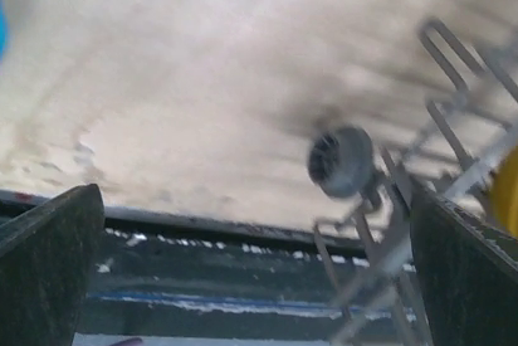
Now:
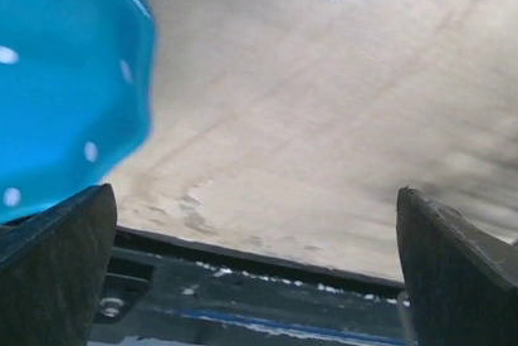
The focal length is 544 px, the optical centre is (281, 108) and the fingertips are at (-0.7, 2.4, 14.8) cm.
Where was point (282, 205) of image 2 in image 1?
[183, 148]
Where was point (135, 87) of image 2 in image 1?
out of view
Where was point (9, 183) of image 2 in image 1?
out of view
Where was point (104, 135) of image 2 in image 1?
out of view
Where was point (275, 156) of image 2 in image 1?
[165, 85]
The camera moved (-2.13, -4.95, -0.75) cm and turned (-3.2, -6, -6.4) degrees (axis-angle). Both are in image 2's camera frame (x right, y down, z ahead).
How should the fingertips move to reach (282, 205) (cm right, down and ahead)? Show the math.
Match in image 1: (183, 148)
Lens distortion: small
Without the rotation = (183, 148) rotated by (3.2, 6, 6.4) degrees = (239, 109)
Shift in y = 109 - 205 = -96 px
Pixels from centre = 109 - 108 = 1 px
Depth = (focal length × move down - pixels from centre × move ahead) / shift = (544 × (-4.95) - 1 × (-0.75)) / (-96) = (-2692.8 - (-0.75)) / (-96) = -2692.05 / (-96) = 28.0 cm
Right of the camera = (x - centre x) × depth / focal length = (282 - 281) × 28.0 / 544 = 0.1 cm
Down from the camera = (y - centre y) × depth / focal length = (205 - 108) × 28.0 / 544 = 5.0 cm
From the fingertips = (right, down, depth) - fingertips = (0.1, 5.0, 28.0) - (-0.7, 2.4, 14.8) = (0.8, 2.6, 13.2) cm
Between the fingers? no
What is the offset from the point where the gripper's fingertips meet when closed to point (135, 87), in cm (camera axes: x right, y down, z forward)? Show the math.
Match in image 1: out of view, so can't triangulate
Depth ≈ 17.4 cm
Right of the camera = (x - centre x) × depth / focal length = (135 - 281) × 17.4 / 544 = -4.7 cm
Down from the camera = (y - centre y) × depth / focal length = (87 - 108) × 17.4 / 544 = -0.7 cm
From the fingertips = (right, down, depth) - fingertips = (-4.7, -0.7, 17.4) - (-0.7, 2.4, 14.8) = (-4.0, -3.1, 2.6) cm
Between the fingers? no
